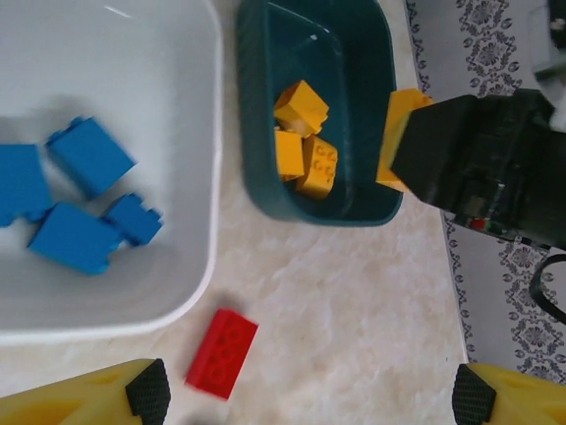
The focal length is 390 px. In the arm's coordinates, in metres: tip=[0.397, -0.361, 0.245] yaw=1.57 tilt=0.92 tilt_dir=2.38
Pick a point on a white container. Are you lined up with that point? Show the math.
White container: pixel (136, 64)
Spot straight below the gripper: (113, 335)
Error right in the image ≈ 0.014 m
Error up in the image ≈ 0.198 m
Image right, in the arm's axes = (cos(yaw), sin(yaw)) = (cos(1.57), sin(1.57)) = (0.001, 1.000)
Image up, in the arm's axes = (-sin(yaw), cos(yaw)) = (-1.000, 0.001)
Move = error right × image right + error up × image up = 0.014 × (0.001, 1.000) + 0.198 × (-1.000, 0.001) = (-0.198, 0.014) m
Goal = tip + move = (0.397, -0.361) + (-0.198, 0.014) = (0.199, -0.347) m
Length of the move = √((-0.198)² + 0.014²) = 0.198 m
Lined up (within 0.02 m)? 0.198 ≥ 0.02, so no
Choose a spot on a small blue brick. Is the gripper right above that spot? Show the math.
Small blue brick: pixel (85, 152)
Spot straight below the gripper: (113, 335)
Error right in the image ≈ -0.018 m
Error up in the image ≈ 0.109 m
Image right, in the arm's axes = (cos(yaw), sin(yaw)) = (cos(1.57), sin(1.57)) = (0.001, 1.000)
Image up, in the arm's axes = (-sin(yaw), cos(yaw)) = (-1.000, 0.001)
Move = error right × image right + error up × image up = -0.018 × (0.001, 1.000) + 0.109 × (-1.000, 0.001) = (-0.109, -0.018) m
Goal = tip + move = (0.397, -0.361) + (-0.109, -0.018) = (0.288, -0.379) m
Length of the move = √((-0.109)² + (-0.018)²) = 0.110 m
Lined up (within 0.02 m)? 0.110 ≥ 0.02, so no
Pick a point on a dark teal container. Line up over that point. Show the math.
Dark teal container: pixel (328, 43)
Spot straight below the gripper: (113, 335)
Error right in the image ≈ 0.213 m
Error up in the image ≈ 0.306 m
Image right, in the arm's axes = (cos(yaw), sin(yaw)) = (cos(1.57), sin(1.57)) = (0.001, 1.000)
Image up, in the arm's axes = (-sin(yaw), cos(yaw)) = (-1.000, 0.001)
Move = error right × image right + error up × image up = 0.213 × (0.001, 1.000) + 0.306 × (-1.000, 0.001) = (-0.306, 0.213) m
Goal = tip + move = (0.397, -0.361) + (-0.306, 0.213) = (0.091, -0.148) m
Length of the move = √((-0.306)² + 0.213²) = 0.373 m
Already lined up (within 0.02 m)? 0.373 ≥ 0.02, so no
